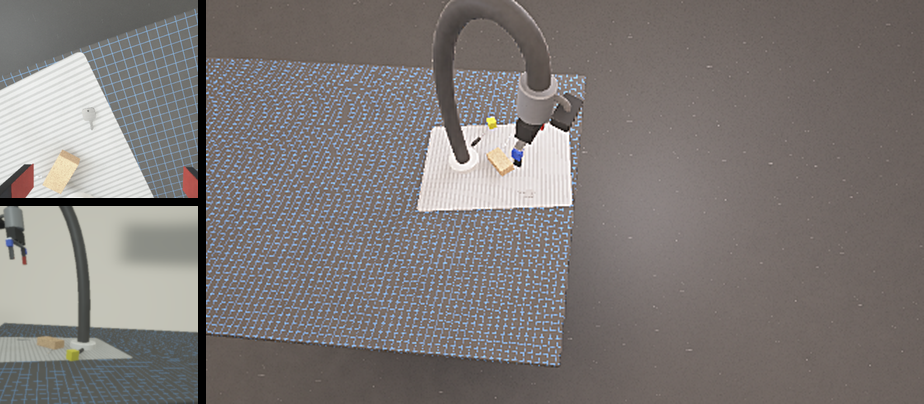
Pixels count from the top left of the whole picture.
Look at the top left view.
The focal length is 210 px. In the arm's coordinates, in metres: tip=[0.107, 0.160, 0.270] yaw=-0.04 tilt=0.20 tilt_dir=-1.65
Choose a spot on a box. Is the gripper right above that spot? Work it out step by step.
Box: pixel (61, 172)
Spot straight below the gripper: (110, 90)
Gap right in the image ≈ -0.099 m
Gap up in the image ≈ -0.172 m
Image right, in the arm's axes = (cos(yaw), sin(yaw)) = (cos(-0.04), sin(-0.04)) = (0.999, -0.040)
Image up, in the arm's axes = (-sin(yaw), cos(yaw)) = (0.040, 0.999)
Move = gap right * image right + gap up * image up = -0.099 * (0.999, -0.040) + (-0.172) * (0.040, 0.999) = (-0.106, -0.168) m
New position = tip + move = (0.107, 0.160) + (-0.106, -0.168) = (0.001, -0.008) m
Distance to move = sqrt((-0.106)^2 + (-0.168)^2) = 0.199 m
Lined up (within 0.02 m)? 0.199 >= 0.02, so no
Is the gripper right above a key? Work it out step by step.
Key: pixel (89, 115)
Spot straight below the gripper: (110, 90)
Gap right in the image ≈ -0.043 m
Gap up in the image ≈ -0.053 m
Image right, in the arm's axes = (cos(yaw), sin(yaw)) = (cos(-0.04), sin(-0.04)) = (0.999, -0.040)
Image up, in the arm's axes = (-sin(yaw), cos(yaw)) = (0.040, 0.999)
Move = gap right * image right + gap up * image up = -0.043 * (0.999, -0.040) + (-0.053) * (0.040, 0.999) = (-0.045, -0.051) m
New position = tip + move = (0.107, 0.160) + (-0.045, -0.051) = (0.062, 0.109) m
Distance to move = sqrt((-0.045)^2 + (-0.051)^2) = 0.068 m
Lined up (within 0.02 m)? 0.068 >= 0.02, so no
